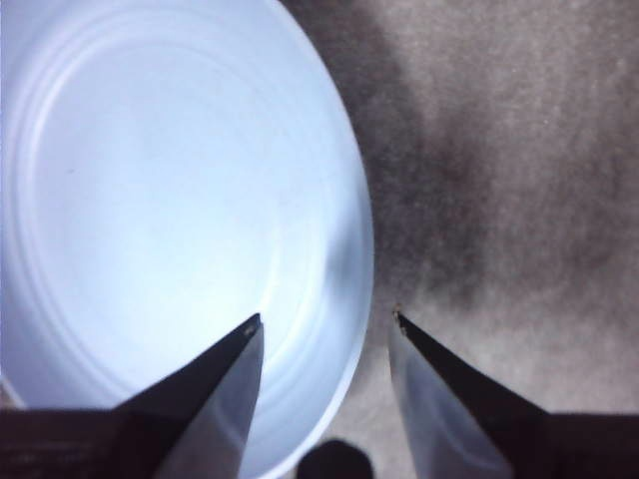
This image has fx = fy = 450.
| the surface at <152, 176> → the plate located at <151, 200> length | 0.9cm. |
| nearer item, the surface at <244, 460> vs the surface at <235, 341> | The surface at <235, 341>. |
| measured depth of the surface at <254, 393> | 11.7cm. |
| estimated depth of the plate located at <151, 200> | 16.6cm. |
